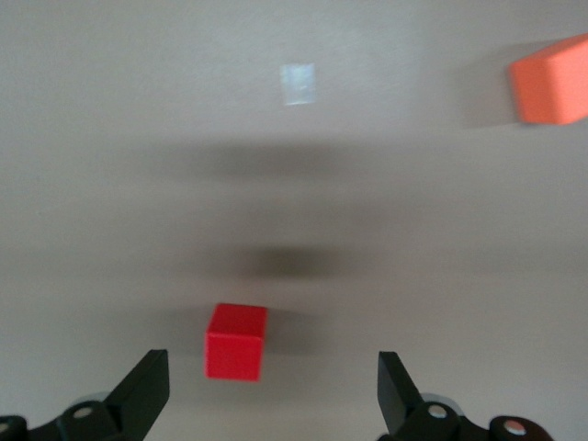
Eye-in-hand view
| depth margin pixel (96, 286) over pixel (367, 82) | 0.055 m |
| closest to lens, pixel (519, 22) or pixel (76, 306) | Pixel (519, 22) |
| nearer the camera, pixel (152, 375) or pixel (149, 221) | Pixel (152, 375) |
| the red block at (235, 343) depth | 0.309 m |
| pixel (447, 108) observed depth | 0.292 m |
| real distance the red block at (235, 343) to pixel (96, 286) | 0.149 m |
